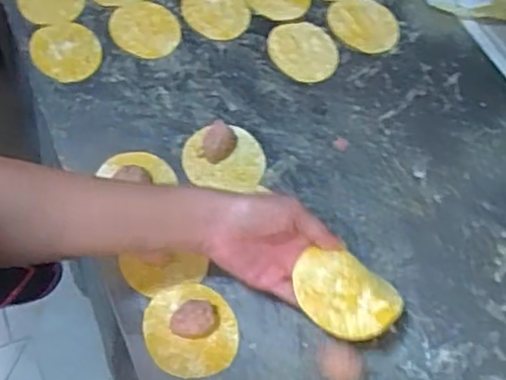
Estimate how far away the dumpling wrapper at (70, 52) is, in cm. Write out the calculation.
Edge pixels: (28, 52), (103, 52)
Actual size ≈ 8.2 cm
Size in pixels = 103 - 28 = 75 px
Focal length ≈ 660 px
Distance = focal length × actual size / size in pixels = 660 × 8.2 / 75 = 72.2 cm
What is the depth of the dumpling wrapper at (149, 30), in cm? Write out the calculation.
Edge pixels: (108, 30), (181, 31)
Actual size ≈ 8.3 cm
Size in pixels = √((181 - 108)² + (31 - 30)²) = 73 px
Distance = focal length × actual size / size in pixels = 660 × 8.3 / 73 = 75.0 cm
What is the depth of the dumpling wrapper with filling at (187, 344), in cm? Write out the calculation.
Edge pixels: (142, 331), (239, 331)
Actual size ≈ 8.2 cm
Size in pixels = 239 - 142 = 97 px
Distance = focal length × actual size / size in pixels = 660 × 8.2 / 97 = 55.8 cm
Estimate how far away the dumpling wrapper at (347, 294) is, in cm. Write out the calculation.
Edge pixels: (297, 259), (387, 330)
Actual size ≈ 8.9 cm
Size in pixels = √((387 - 297)² + (330 - 259)²) = 115 px
Distance = focal length × actual size / size in pixels = 660 × 8.9 / 115 = 51.1 cm
